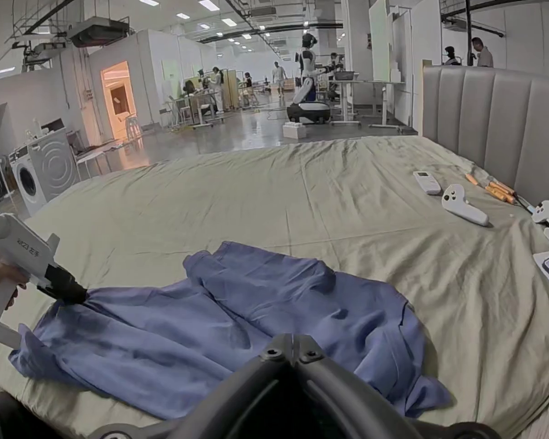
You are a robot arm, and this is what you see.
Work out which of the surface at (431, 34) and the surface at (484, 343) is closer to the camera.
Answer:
surface at (484, 343)
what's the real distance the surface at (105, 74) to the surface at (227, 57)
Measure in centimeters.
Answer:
371.2
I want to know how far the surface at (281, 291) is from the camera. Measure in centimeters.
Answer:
36.8
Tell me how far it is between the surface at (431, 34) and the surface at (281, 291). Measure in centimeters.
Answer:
310.0
